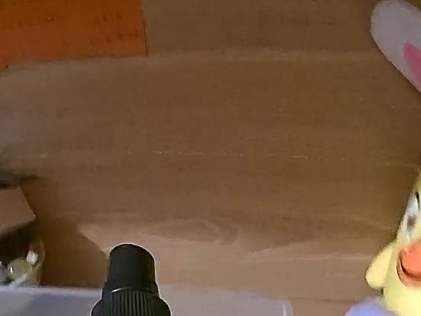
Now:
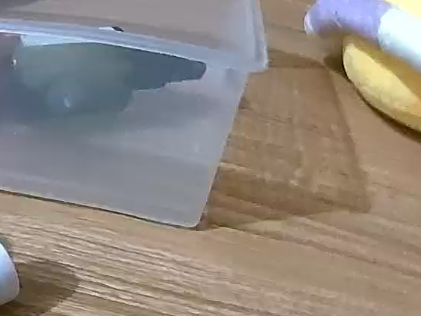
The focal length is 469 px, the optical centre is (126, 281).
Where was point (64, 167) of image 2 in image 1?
out of view
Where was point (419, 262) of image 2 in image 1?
out of view
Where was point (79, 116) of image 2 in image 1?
out of view
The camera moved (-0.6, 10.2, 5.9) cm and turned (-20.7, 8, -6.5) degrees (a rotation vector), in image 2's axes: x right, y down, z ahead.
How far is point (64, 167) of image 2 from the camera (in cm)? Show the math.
In image 1: out of view, so can't triangulate
Estimated depth: about 16.6 cm
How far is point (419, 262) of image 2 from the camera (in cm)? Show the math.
In image 1: out of view, so can't triangulate
Estimated depth: about 18.0 cm
